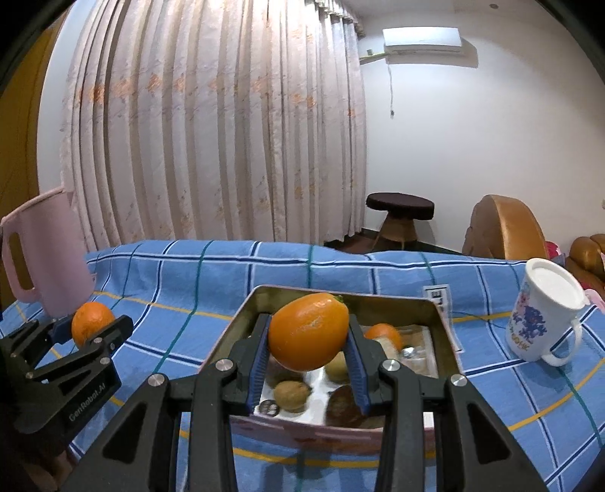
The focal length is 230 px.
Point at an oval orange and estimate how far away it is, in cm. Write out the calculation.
Location: (307, 332)
Edge pixels: (268, 332), (347, 332)
Size in pixels = 347 - 268 = 79 px
Physical size ≈ 3.4 cm
Distance = focal length · physical size / size in pixels = 230 · 3.4 / 79 = 9.9 cm
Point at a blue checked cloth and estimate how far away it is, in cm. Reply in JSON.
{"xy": [181, 291], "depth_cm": 29.5}
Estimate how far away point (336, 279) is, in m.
0.27
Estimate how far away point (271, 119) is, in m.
1.21
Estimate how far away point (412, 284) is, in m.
0.25
